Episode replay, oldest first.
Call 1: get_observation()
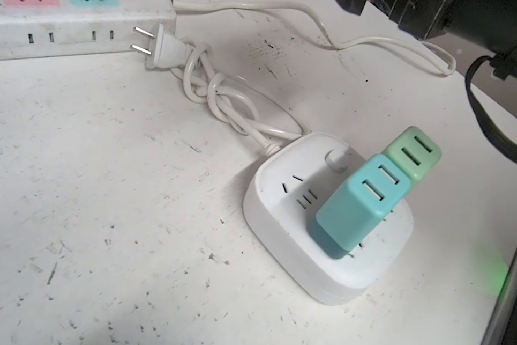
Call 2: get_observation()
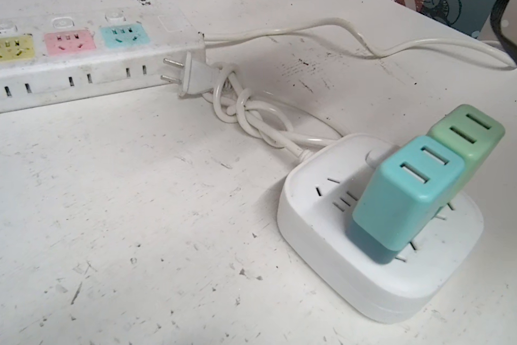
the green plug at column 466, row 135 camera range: 17.2 centimetres.
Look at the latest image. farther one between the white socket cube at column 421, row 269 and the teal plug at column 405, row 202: The white socket cube.
